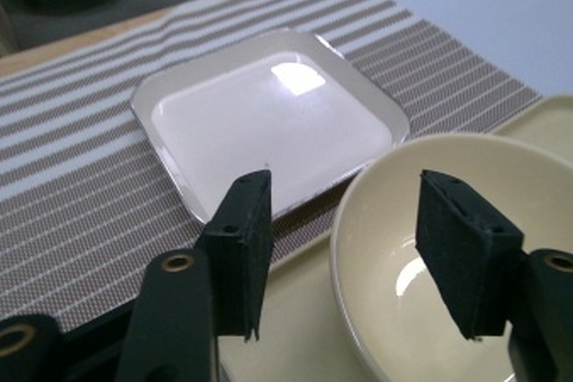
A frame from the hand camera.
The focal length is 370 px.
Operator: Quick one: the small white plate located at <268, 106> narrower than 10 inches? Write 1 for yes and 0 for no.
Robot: 1
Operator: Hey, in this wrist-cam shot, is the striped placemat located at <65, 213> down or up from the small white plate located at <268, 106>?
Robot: down
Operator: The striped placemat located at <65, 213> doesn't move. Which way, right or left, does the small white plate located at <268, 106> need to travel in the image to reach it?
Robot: left
